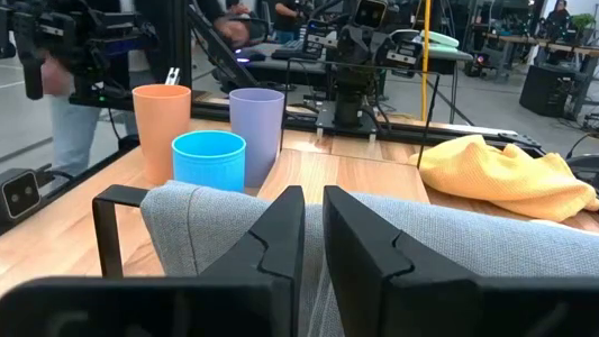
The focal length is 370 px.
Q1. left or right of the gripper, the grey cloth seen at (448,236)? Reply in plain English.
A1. To bring the tool in line with the grey cloth seen at (448,236), nudge it right.

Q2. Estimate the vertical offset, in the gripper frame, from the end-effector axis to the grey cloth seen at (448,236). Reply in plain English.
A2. In the eye-in-hand camera, the up/down gap between the gripper's aim and the grey cloth seen at (448,236) is 0.007m down.

